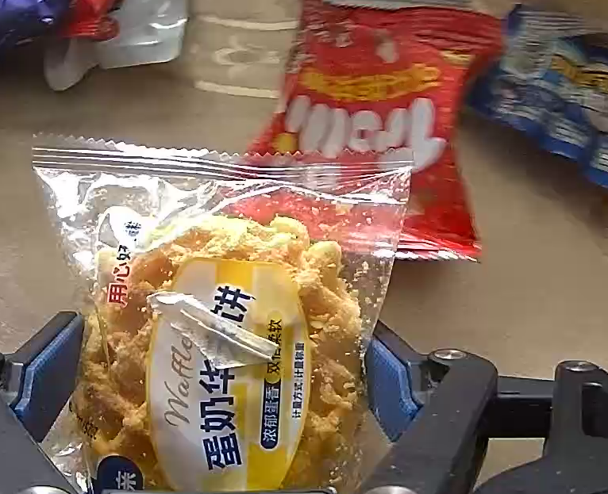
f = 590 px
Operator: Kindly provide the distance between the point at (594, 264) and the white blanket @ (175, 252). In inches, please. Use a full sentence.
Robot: The camera can't see the white blanket from here.
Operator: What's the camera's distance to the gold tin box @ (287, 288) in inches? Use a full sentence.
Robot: I don't see any gold tin box in this image.
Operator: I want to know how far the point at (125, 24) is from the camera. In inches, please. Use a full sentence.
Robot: Measured from the camera, the point at (125, 24) is 7.3 inches away.
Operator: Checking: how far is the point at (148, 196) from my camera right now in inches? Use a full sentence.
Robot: The depth of the point at (148, 196) is 5.2 inches.
